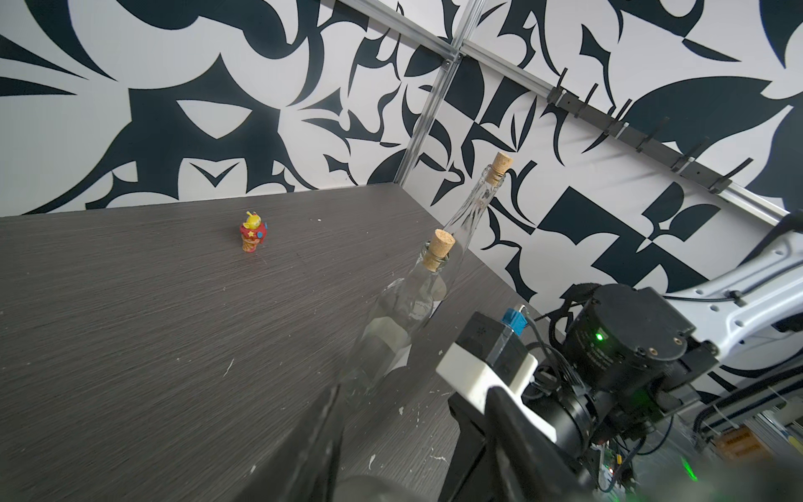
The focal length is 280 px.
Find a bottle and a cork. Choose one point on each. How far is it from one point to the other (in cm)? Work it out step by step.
Bottle: at (402, 306), depth: about 29.9 cm
Cork: at (441, 241), depth: about 26.8 cm
Difference in the image plane: about 7.5 cm
Depth difference = 29.9 - 26.8 = 3.1 cm
Distance = sqrt(difference in the image plane^2 + depth difference^2) = sqrt(7.5^2 + 3.1^2) = 8.1 cm
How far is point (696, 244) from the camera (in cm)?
61.2
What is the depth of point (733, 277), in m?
0.272
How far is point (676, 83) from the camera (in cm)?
57.2
